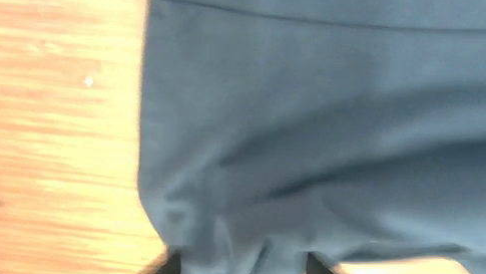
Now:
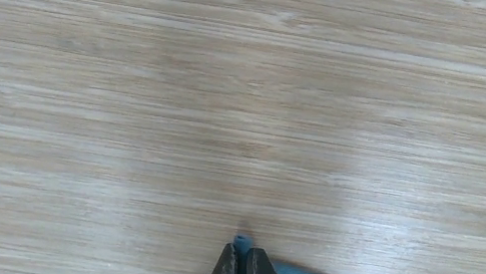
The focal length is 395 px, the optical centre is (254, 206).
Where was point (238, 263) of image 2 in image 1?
on the gripper
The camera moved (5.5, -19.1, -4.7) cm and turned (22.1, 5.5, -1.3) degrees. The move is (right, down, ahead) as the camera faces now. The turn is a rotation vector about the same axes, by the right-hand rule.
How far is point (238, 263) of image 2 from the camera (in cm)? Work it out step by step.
Match in image 1: it moves with the camera, so can't triangulate
Depth by eye ≈ 12.5 cm
